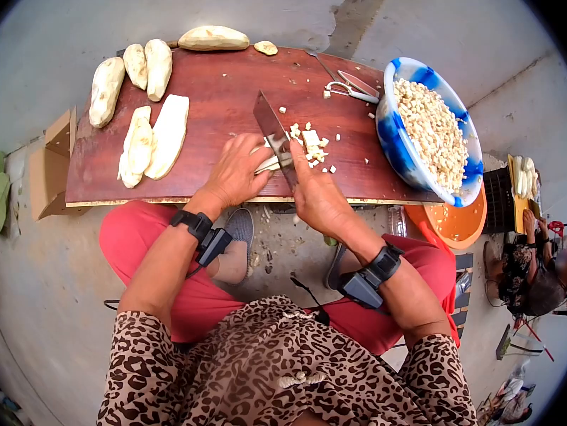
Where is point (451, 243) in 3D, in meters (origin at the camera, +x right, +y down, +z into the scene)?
(0.609, 0.103, 0.607)

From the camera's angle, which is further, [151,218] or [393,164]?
[393,164]

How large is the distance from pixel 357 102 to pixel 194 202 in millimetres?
444

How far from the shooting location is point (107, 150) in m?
0.340

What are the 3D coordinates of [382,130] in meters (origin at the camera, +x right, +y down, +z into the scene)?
(0.224, -0.185, 0.431)

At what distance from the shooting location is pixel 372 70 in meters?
0.494

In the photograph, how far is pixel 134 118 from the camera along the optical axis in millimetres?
339

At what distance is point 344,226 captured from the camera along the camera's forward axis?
0.276 meters

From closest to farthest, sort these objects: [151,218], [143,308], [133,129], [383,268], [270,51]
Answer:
[143,308] → [383,268] → [151,218] → [133,129] → [270,51]

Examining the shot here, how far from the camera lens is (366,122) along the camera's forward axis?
468 millimetres

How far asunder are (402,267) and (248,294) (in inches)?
19.97

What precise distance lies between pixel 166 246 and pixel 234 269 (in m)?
0.301

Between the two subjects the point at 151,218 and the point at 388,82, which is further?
the point at 388,82

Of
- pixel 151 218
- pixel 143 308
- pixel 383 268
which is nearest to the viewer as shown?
pixel 143 308

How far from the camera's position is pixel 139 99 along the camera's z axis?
0.359m

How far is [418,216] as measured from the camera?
721 millimetres

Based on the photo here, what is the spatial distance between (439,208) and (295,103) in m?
0.861

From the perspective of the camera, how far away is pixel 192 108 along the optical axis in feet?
1.262

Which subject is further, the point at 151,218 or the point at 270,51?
the point at 270,51

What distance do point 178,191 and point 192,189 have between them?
0.028 metres

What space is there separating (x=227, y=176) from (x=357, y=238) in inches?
8.49

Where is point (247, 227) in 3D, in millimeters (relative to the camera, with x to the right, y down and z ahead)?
(-102, 42, 621)

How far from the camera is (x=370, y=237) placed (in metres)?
0.273
